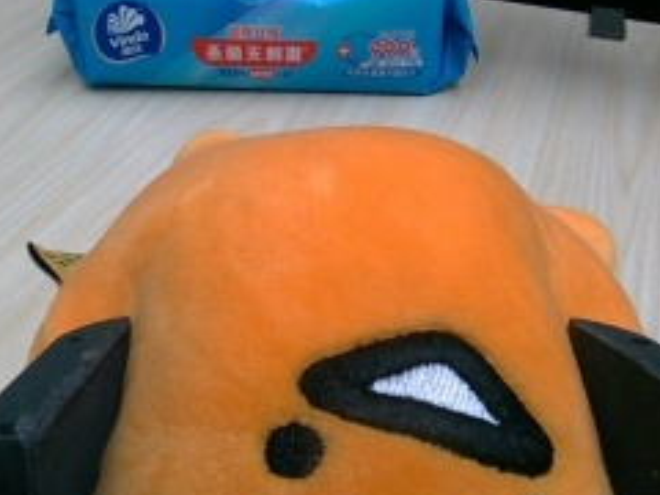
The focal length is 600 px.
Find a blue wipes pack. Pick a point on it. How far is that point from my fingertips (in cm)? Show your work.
Where the fingertips would meet: pixel (345, 356), depth: about 11.4 cm
Blue wipes pack: pixel (380, 39), depth: about 28.8 cm
Forward = object depth - fingertip depth = 28.8 - 11.4 = 17.4 cm
Right of the fingertips: about 3.2 cm
Down from the fingertips: about -14.2 cm
Straight-line distance = sqrt(forward^2 + right^2 + down^2) = sqrt(17.4^2 + 3.2^2 + (-14.2)^2) = 22.7 cm
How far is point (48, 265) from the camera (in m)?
0.218
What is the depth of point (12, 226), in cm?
23.7
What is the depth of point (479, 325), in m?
0.078
